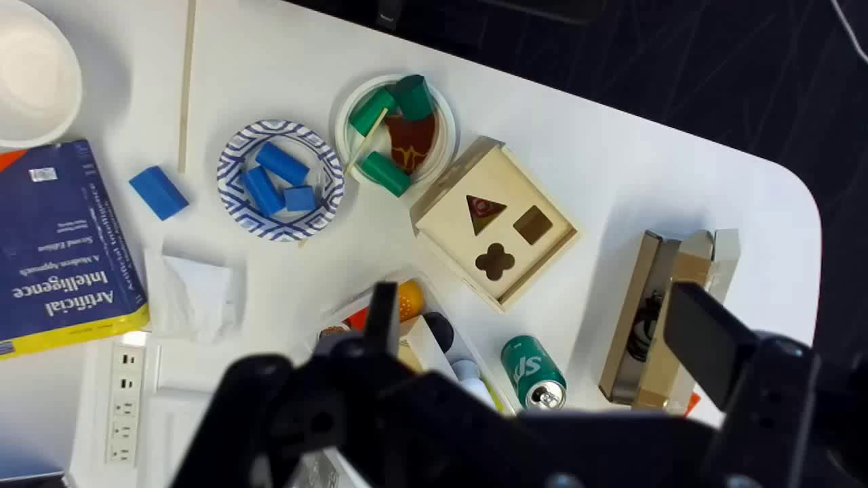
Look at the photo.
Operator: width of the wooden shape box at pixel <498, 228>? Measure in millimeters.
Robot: roughly 179 millimeters
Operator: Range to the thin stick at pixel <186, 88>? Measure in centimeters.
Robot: roughly 60.7 centimeters
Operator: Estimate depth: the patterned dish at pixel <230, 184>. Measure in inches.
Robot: roughly 24.4 inches
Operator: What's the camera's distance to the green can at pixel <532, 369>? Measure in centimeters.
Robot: roughly 68.7 centimeters
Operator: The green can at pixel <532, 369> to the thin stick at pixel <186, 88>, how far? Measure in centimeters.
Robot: roughly 57.5 centimeters
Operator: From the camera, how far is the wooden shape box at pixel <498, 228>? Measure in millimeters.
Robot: roughly 642 millimeters
